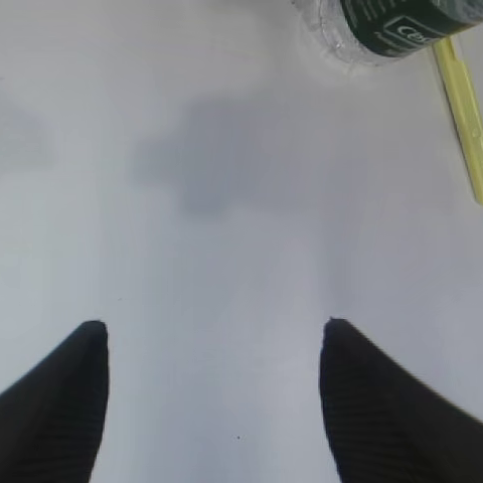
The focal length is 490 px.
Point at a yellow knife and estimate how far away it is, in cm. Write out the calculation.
Position in the image: (467, 121)
Edges: (455, 125), (481, 117)
Size in the image = √((481 − 455)² + (125 − 117)²) = 27 px
True size ≈ 1.5 cm
Distance from the camera = focal length × true size / size in the image = 490 × 1.5 / 27 = 27.2 cm
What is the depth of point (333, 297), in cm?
28.3
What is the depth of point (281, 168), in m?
0.27
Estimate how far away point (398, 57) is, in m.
0.26
